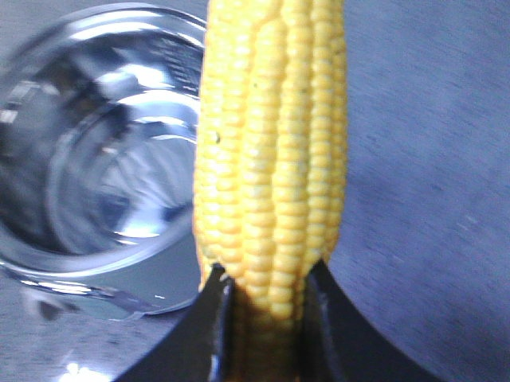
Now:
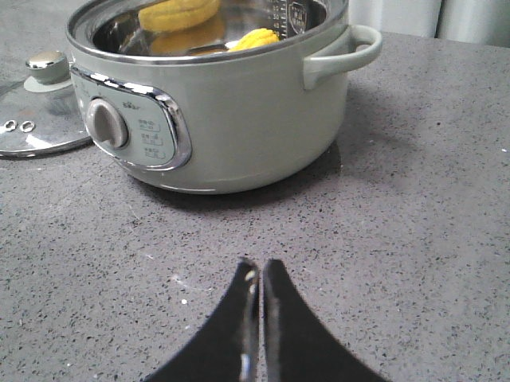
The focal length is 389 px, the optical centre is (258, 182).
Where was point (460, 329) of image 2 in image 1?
out of view
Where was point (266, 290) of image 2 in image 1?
on the gripper
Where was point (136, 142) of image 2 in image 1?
[91, 313]
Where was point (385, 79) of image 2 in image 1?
hidden
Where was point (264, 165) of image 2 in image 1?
hidden
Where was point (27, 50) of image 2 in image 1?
out of view
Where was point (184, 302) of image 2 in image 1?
out of view
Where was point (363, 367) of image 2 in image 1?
on the gripper
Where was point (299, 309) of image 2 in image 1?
on the gripper
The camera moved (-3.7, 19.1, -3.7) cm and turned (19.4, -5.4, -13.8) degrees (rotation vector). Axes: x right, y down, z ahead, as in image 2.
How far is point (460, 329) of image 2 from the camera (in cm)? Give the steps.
In image 1: out of view, so can't triangulate
Depth by eye ≈ 24.3 cm
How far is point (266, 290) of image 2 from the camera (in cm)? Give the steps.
In image 1: it moves with the camera, so can't triangulate
Depth by eye ≈ 9.6 cm
